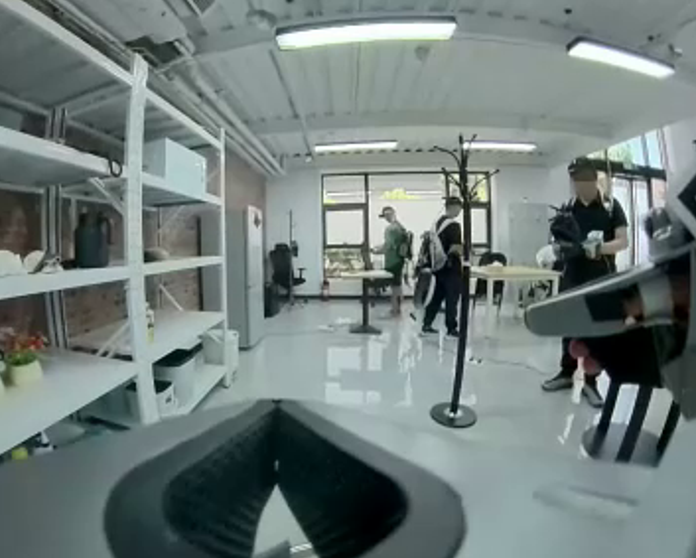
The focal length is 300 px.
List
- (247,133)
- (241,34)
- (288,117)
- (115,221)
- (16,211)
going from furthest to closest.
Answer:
1. (288,117)
2. (247,133)
3. (241,34)
4. (115,221)
5. (16,211)

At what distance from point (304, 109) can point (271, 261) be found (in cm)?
282.5

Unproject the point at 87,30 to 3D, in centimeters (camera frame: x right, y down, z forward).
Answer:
(-141.6, -147.7, 96.5)

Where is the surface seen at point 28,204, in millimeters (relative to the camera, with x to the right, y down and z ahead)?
(-1487, -356, 874)

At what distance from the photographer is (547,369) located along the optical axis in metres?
2.47

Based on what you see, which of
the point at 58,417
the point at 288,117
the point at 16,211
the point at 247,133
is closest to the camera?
the point at 58,417

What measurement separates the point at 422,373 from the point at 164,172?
7.908 feet

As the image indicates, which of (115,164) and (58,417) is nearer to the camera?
(58,417)

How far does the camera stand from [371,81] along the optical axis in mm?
2906

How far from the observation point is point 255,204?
15.792ft

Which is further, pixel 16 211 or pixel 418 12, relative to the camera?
pixel 418 12

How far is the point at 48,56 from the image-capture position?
0.55 metres

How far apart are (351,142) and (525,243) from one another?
376.6 cm

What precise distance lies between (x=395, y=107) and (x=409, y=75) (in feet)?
2.54

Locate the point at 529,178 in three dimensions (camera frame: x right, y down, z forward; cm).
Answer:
(371.1, -194.3, 562.3)

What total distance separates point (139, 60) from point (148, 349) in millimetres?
1337

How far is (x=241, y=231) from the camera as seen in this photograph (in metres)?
2.72

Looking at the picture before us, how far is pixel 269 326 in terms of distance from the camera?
3.86 meters

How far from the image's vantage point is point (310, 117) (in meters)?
3.67

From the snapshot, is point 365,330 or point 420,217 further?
point 420,217

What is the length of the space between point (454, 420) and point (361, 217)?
13.698 feet

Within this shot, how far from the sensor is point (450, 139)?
14.880 ft

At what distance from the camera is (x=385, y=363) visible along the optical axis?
2721 millimetres
